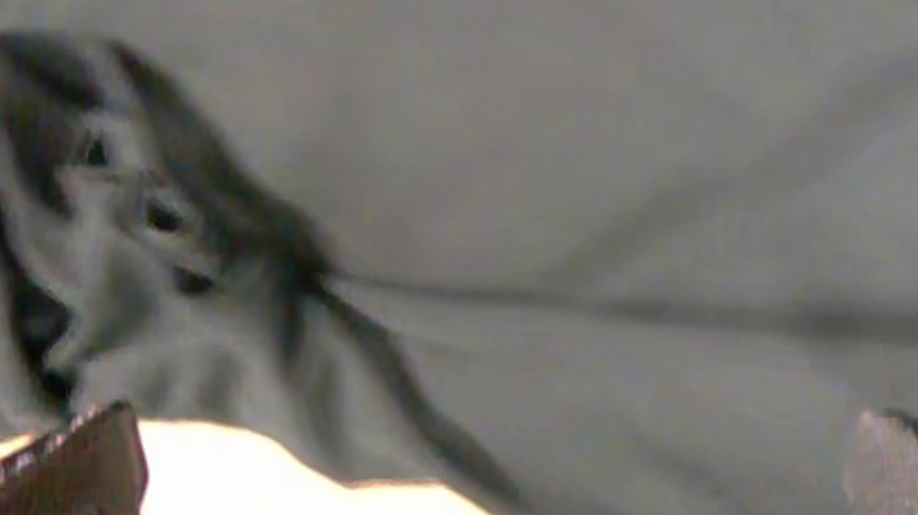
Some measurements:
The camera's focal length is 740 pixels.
Prompt: How far from the tips of my gripper is the dark cloth at pixel (511, 128)?
Response: 18.1 centimetres.

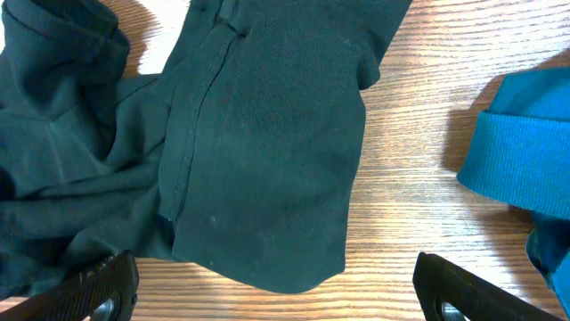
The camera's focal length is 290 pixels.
Prompt: How far from the tips of my gripper is the dark garment at pixel (187, 164)?
Response: 12.4 centimetres.

